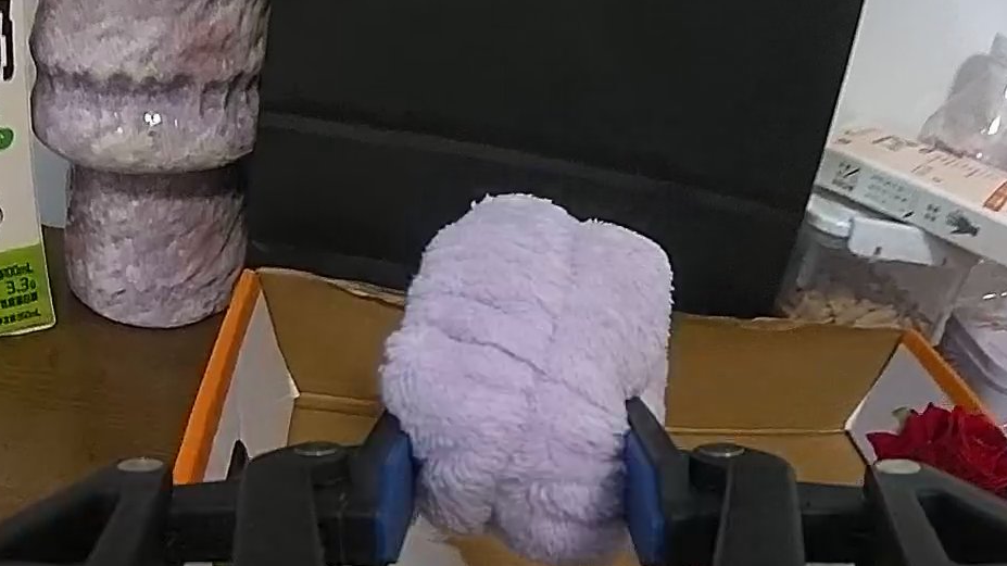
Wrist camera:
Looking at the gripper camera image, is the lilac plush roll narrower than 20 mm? no
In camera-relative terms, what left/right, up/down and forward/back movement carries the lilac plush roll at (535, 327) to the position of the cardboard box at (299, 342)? left by 99 mm / down by 37 mm / forward by 208 mm
